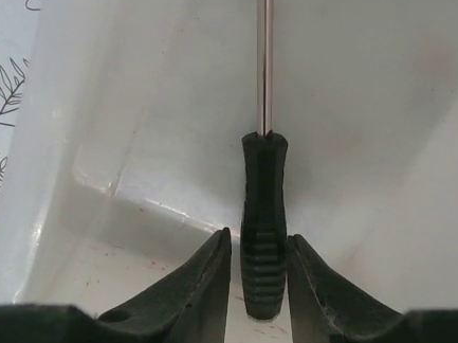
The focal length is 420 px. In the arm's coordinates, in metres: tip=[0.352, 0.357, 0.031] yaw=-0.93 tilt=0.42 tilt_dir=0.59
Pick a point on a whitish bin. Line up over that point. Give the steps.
Whitish bin: at (429, 137)
Where the gripper would land: (257, 241)
Offset right in the image ≈ 0.064 m
Offset up in the image ≈ 0.034 m
Image right, in the arm's axes = (cos(yaw), sin(yaw)) = (cos(-0.93), sin(-0.93)) = (0.598, -0.802)
Image up, in the arm's axes = (-sin(yaw), cos(yaw)) = (0.802, 0.598)
Move = offset right × image right + offset up × image up = 0.064 × (0.598, -0.802) + 0.034 × (0.802, 0.598) = (0.066, -0.031) m
Target = tip + move = (0.352, 0.357) + (0.066, -0.031) = (0.418, 0.326) m
Length of the move = √(0.066² + (-0.031)²) = 0.073 m
Already lined up (within 0.02 m)? 0.073 ≥ 0.02, so no
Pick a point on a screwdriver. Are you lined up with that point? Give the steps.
Screwdriver: at (263, 213)
Where the gripper would land: (257, 241)
Offset right in the image ≈ 0.002 m
Offset up in the image ≈ 0.013 m
Image right, in the arm's axes = (cos(yaw), sin(yaw)) = (cos(-0.93), sin(-0.93)) = (0.598, -0.802)
Image up, in the arm's axes = (-sin(yaw), cos(yaw)) = (0.802, 0.598)
Move = offset right × image right + offset up × image up = 0.002 × (0.598, -0.802) + 0.013 × (0.802, 0.598) = (0.012, 0.006) m
Target = tip + move = (0.352, 0.357) + (0.012, 0.006) = (0.364, 0.363) m
Length of the move = √(0.012² + 0.006²) = 0.013 m
Lined up (within 0.02 m)? 0.013 < 0.02, so yes
